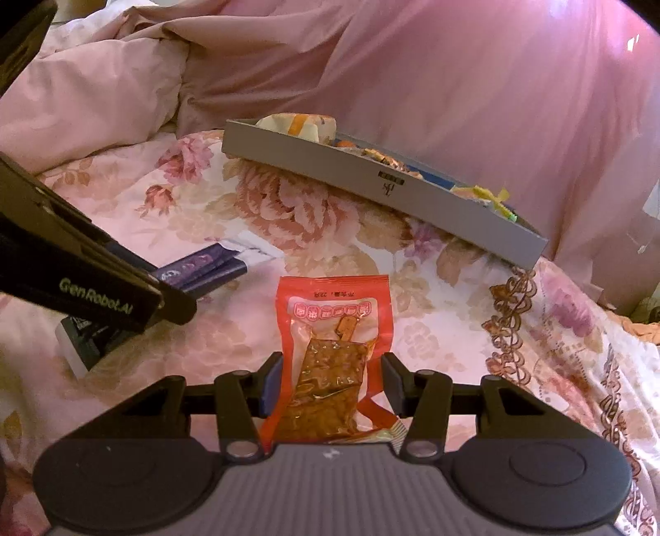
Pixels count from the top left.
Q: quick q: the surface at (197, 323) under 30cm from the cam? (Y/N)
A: Y
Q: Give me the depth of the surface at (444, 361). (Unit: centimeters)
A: about 22.4cm
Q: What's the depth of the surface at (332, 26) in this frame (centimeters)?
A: about 39.1cm
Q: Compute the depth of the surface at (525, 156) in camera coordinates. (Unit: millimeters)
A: about 461mm
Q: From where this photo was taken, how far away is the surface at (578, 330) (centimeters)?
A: about 25.2cm
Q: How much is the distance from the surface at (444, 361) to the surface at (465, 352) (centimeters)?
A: about 3.1cm
